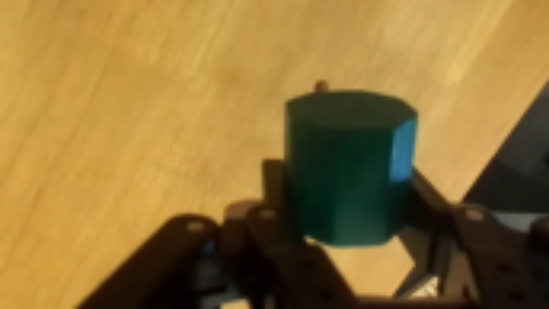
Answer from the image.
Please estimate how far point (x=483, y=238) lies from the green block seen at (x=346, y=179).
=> Approx. 36mm.
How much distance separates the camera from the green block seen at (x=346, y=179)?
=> Approx. 133mm.
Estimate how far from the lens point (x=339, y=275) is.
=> Approx. 96mm.
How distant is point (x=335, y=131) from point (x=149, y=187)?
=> Approx. 164mm.
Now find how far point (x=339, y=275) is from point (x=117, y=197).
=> Approx. 193mm.
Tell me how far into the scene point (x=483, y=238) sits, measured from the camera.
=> Approx. 118mm.
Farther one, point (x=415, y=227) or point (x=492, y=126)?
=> Point (x=492, y=126).
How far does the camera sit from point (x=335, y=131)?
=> Approx. 129mm.
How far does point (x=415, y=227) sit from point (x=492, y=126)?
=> Approx. 223mm.
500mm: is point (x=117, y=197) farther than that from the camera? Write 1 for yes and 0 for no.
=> 0
